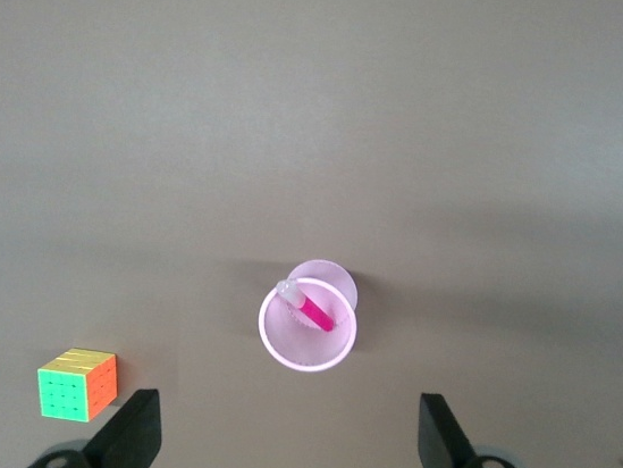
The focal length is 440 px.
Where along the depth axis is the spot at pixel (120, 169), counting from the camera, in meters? 0.506
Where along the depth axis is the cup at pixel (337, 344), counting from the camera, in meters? 0.430
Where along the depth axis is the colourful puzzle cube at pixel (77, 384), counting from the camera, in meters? 0.493
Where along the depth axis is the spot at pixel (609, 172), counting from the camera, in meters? 0.430
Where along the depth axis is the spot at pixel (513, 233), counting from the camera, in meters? 0.453
